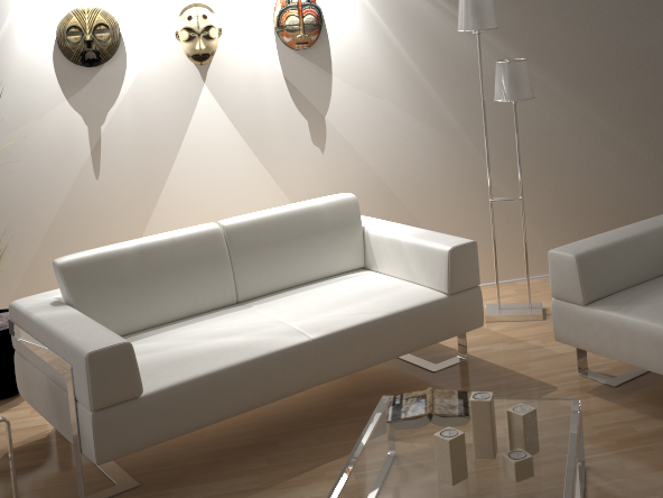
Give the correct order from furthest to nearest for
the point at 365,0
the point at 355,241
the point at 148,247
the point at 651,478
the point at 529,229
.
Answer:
the point at 529,229 → the point at 365,0 → the point at 355,241 → the point at 148,247 → the point at 651,478

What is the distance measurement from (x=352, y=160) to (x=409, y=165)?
0.32 m

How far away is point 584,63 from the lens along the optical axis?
5.45 metres

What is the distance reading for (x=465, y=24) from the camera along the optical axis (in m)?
4.71

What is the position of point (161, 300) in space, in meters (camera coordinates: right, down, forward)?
(-0.70, 0.20, 4.24)

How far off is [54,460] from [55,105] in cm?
185

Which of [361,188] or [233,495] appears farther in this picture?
[361,188]

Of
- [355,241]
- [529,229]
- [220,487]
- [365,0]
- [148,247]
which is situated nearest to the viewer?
[220,487]

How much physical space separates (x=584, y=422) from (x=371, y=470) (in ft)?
3.65

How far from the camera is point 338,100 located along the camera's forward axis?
208 inches

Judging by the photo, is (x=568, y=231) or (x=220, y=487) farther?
(x=568, y=231)

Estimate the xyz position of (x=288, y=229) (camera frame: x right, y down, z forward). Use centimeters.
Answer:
(-20, -9, 457)

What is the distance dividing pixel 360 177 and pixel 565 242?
1.27m

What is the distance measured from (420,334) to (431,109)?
62.6 inches

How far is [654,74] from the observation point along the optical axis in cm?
553

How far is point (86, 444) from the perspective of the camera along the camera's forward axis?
3.59 m

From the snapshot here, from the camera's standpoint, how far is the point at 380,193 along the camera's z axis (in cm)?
544

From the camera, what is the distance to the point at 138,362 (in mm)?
3845

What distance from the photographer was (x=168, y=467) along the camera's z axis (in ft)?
12.9

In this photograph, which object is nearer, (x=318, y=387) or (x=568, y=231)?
(x=318, y=387)

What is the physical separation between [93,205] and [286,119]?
3.57ft

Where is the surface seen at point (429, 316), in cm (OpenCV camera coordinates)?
(42, 28, 426)

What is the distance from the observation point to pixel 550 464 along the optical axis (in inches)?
121
